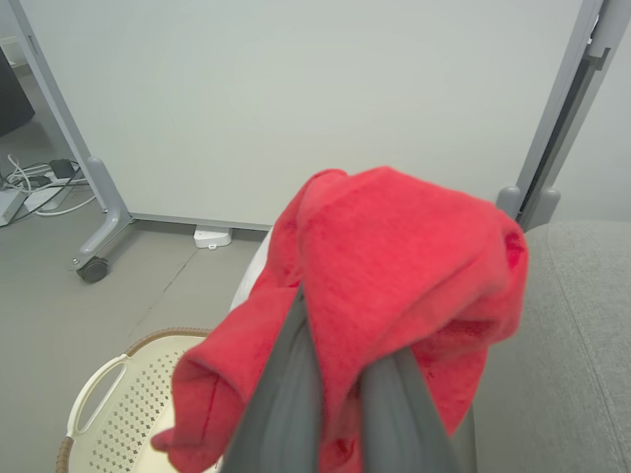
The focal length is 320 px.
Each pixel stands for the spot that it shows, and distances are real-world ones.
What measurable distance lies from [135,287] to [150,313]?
0.333 feet

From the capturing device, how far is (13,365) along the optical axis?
0.662 metres

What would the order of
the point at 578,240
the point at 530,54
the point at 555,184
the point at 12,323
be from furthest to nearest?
the point at 12,323 > the point at 555,184 > the point at 530,54 > the point at 578,240

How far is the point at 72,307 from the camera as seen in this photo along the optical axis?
2.511ft

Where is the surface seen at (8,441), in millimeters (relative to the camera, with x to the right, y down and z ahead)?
(-517, 346, 549)

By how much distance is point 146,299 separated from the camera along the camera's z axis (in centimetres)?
77.3

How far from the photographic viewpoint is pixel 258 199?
78.0cm

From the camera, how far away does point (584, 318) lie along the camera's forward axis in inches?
10.68

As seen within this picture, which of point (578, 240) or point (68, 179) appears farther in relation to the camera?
point (68, 179)

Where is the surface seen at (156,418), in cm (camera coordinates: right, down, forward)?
(-26.2, 30.2, 54.5)

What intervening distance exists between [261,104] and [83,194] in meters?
0.878

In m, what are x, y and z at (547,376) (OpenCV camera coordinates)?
(0.210, 0.127, 0.268)

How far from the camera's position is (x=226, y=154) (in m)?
0.717

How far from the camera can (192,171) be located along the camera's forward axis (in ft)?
2.524

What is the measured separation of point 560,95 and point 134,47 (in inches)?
30.21

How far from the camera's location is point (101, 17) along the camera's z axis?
58.4 cm

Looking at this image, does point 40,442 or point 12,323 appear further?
point 12,323

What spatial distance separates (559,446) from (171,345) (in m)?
0.511

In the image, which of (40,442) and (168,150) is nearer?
(40,442)

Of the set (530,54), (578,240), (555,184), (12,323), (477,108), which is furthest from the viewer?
(12,323)

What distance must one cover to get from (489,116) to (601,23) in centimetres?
20.2

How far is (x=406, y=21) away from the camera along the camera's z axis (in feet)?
1.584

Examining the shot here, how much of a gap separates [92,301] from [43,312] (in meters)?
0.105
